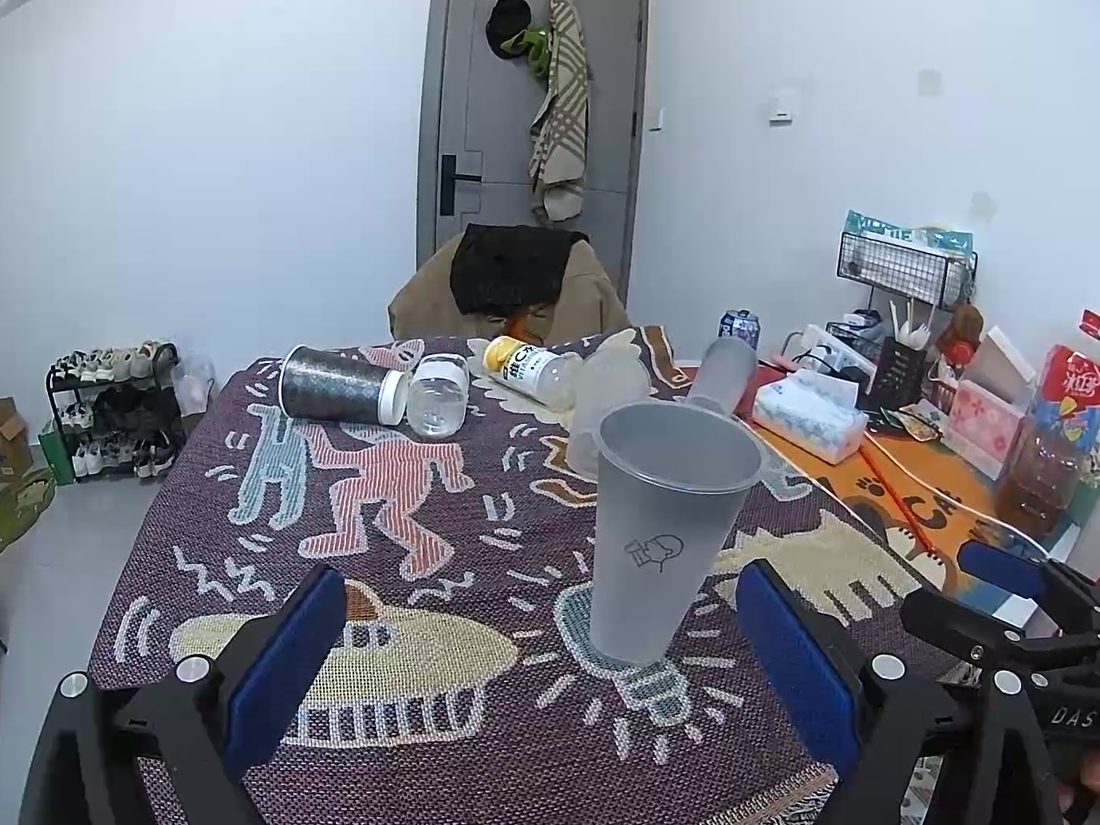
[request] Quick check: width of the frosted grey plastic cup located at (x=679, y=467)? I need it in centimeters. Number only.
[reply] 6.5
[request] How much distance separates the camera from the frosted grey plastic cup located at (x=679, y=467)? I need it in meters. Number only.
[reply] 0.268
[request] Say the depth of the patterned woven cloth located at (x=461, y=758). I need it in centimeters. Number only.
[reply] 21.6
